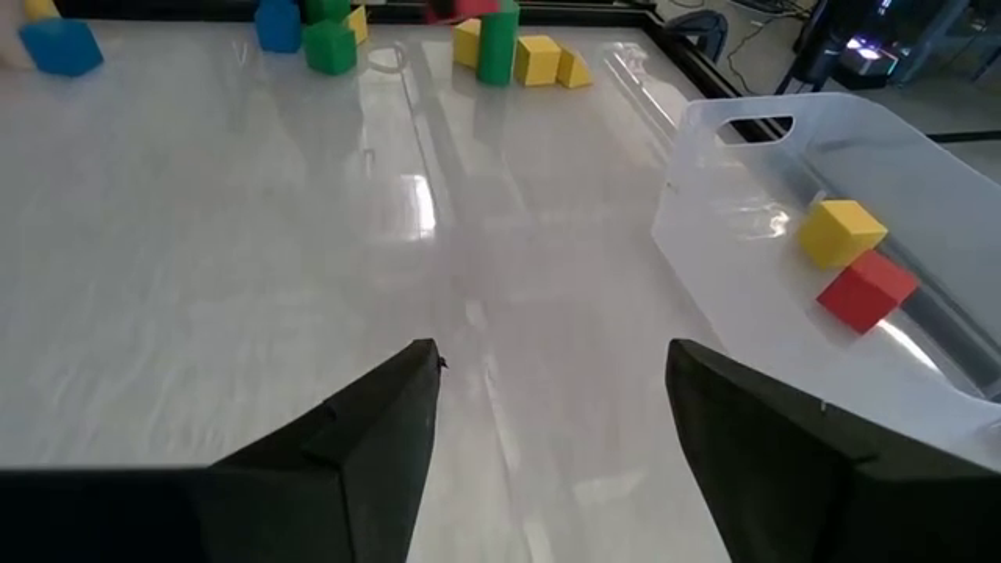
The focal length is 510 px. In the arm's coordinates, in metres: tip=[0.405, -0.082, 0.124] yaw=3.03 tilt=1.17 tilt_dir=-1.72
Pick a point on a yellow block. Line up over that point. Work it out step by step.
Yellow block: at (846, 230)
Spot straight below the gripper: (492, 562)
Gap right in the picture ≈ 0.207 m
Gap up in the picture ≈ 0.176 m
Picture right, in the arm's axes = (cos(yaw), sin(yaw)) = (cos(3.03), sin(3.03)) = (-0.994, 0.111)
Picture up, in the arm's axes = (-sin(yaw), cos(yaw)) = (-0.111, -0.994)
Move = gap right × picture right + gap up × picture up = 0.207 × (-0.994, 0.111) + 0.176 × (-0.111, -0.994) = (-0.225, -0.152) m
Target = tip + move = (0.405, -0.082) + (-0.225, -0.152) = (0.180, -0.234) m
Distance to move = √((-0.225)² + (-0.152)²) = 0.272 m
Lined up before the move (within 0.02 m)? 0.272 ≥ 0.02, so no
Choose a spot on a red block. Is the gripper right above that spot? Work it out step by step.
Red block: at (867, 293)
Spot straight below the gripper: (492, 562)
Gap right in the picture ≈ 0.201 m
Gap up in the picture ≈ 0.131 m
Picture right, in the arm's axes = (cos(yaw), sin(yaw)) = (cos(3.03), sin(3.03)) = (-0.994, 0.111)
Picture up, in the arm's axes = (-sin(yaw), cos(yaw)) = (-0.111, -0.994)
Move = gap right × picture right + gap up × picture up = 0.201 × (-0.994, 0.111) + 0.131 × (-0.111, -0.994) = (-0.214, -0.108) m
Target = tip + move = (0.405, -0.082) + (-0.214, -0.108) = (0.191, -0.190) m
Distance to move = √((-0.214)² + (-0.108)²) = 0.240 m
Lined up (within 0.02 m)? 0.240 ≥ 0.02, so no
